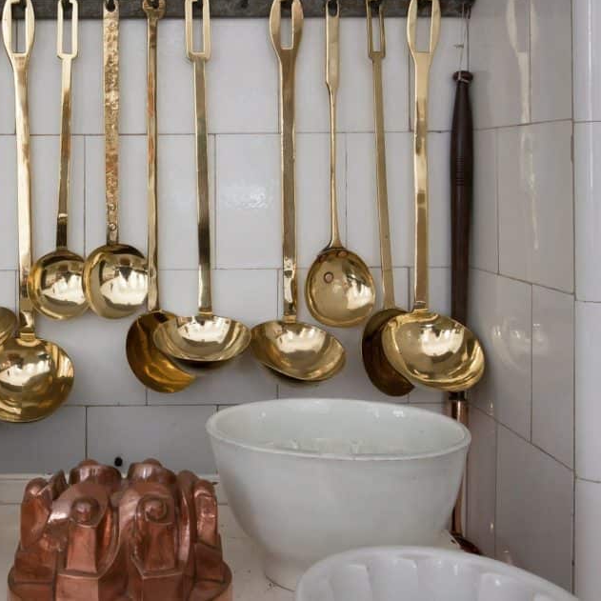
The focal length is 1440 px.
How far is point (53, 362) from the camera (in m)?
1.537
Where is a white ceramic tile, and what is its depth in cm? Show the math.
Pixel: (552, 372)
Opposite edges: (550, 289), (556, 459)
Size in the image = sqrt((556 - 550)^2 + (459 - 289)^2) = 170 px
True size ≈ 15.8 cm
Depth = focal length * true size / size in the image = 1440 * 15.8 / 170 = 133.8 cm
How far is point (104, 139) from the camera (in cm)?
154.6
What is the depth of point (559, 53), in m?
1.317
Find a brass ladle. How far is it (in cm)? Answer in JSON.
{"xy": [22, 355], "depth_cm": 153.2}
